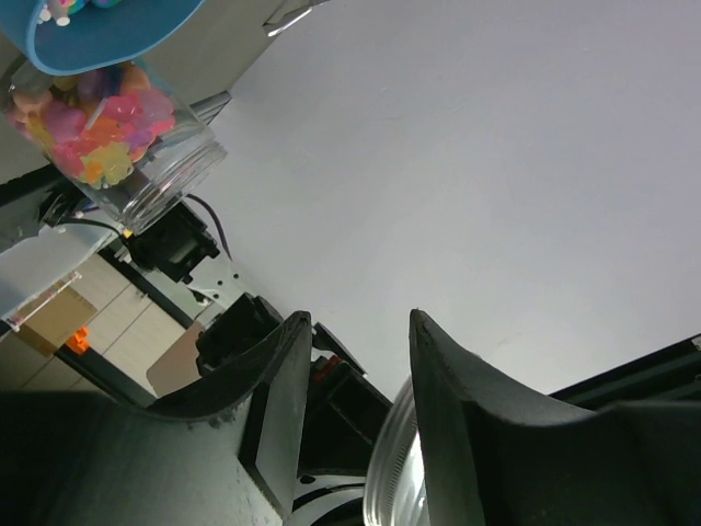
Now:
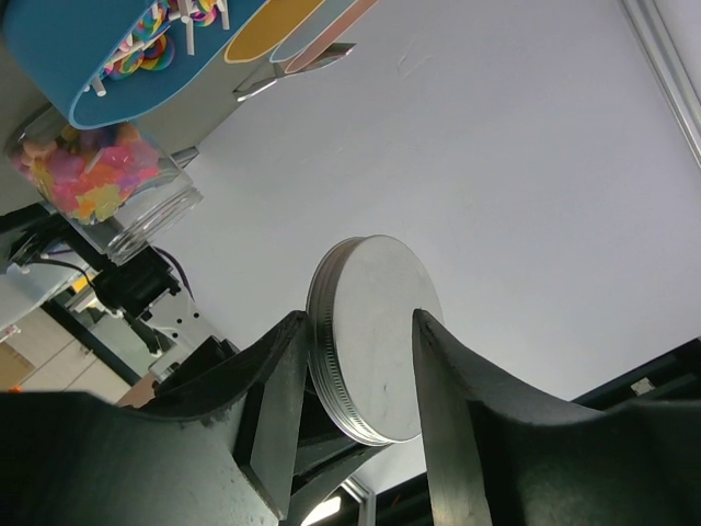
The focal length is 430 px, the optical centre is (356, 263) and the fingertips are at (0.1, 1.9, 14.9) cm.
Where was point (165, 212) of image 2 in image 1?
[184, 171]
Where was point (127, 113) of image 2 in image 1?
[121, 52]
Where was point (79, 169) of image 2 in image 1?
[79, 125]
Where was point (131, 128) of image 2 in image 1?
[138, 73]
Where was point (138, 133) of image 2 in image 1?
[146, 78]
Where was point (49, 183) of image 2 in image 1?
[49, 143]
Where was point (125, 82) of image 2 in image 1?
[115, 10]
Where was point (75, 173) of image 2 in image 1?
[75, 130]
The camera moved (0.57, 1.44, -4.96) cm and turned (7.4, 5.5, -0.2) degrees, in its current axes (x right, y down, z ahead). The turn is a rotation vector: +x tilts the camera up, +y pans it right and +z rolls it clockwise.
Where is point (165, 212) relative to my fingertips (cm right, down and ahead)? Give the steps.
Same point in image 1: (184, 171)
Lens distortion: small
With the camera's turn undone = (184, 171) rotated by (-7.4, -5.5, 0.2) degrees = (138, 224)
Shift in x = 138 - 165 = -27 px
Pixels from centre = 138 - 356 = -218 px
Depth = (focal length * move right - pixels from centre * move ahead) / shift = (430 * 0.57 - (-218) * (-4.96)) / (-27) = (245.1 - 1081.28) / (-27) = -836.18 / (-27) = 31.0 cm
Right of the camera ≈ -13.8 cm
Down from the camera ≈ -3.8 cm
Offset = (right, down, depth) - fingertips = (-13.8, -3.8, 31.0) - (0.1, 1.9, 14.9) = (-13.9, -5.7, 16.1) cm
Would closing now pinch that exact spot? no
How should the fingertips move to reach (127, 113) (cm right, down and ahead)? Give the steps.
Same point in image 1: (121, 52)
Lens distortion: small
With the camera's turn undone = (121, 52) rotated by (-7.4, -5.5, 0.2) degrees = (80, 106)
Shift in x = 80 - 127 = -47 px
Pixels from centre = 80 - 356 = -276 px
Depth = (focal length * move right - pixels from centre * move ahead) / shift = (430 * 0.57 - (-276) * (-4.96)) / (-47) = (245.1 - 1368.96) / (-47) = -1123.86 / (-47) = 23.9 cm
Right of the camera ≈ -12.9 cm
Down from the camera ≈ -8.4 cm
Offset = (right, down, depth) - fingertips = (-12.9, -8.4, 23.9) - (0.1, 1.9, 14.9) = (-13.0, -10.3, 9.0) cm
Would closing now pinch that exact spot? no
